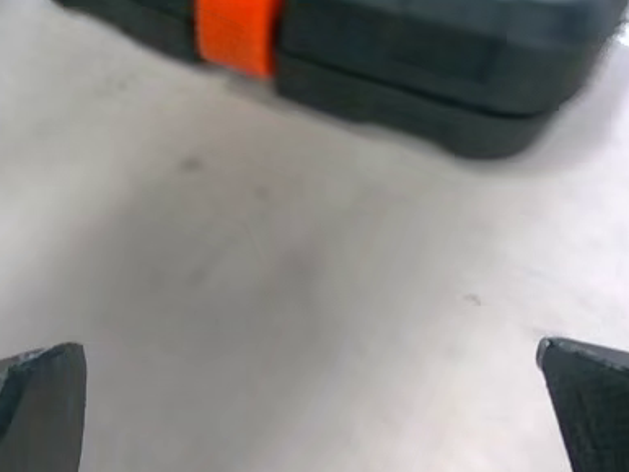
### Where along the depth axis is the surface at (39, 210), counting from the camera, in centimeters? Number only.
22.8

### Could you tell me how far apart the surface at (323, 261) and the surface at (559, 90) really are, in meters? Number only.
0.100

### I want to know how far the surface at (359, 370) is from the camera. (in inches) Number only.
8.0

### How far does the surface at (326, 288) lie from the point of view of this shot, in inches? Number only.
8.5

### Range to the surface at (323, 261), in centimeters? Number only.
22.1

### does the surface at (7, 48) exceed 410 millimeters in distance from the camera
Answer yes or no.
no

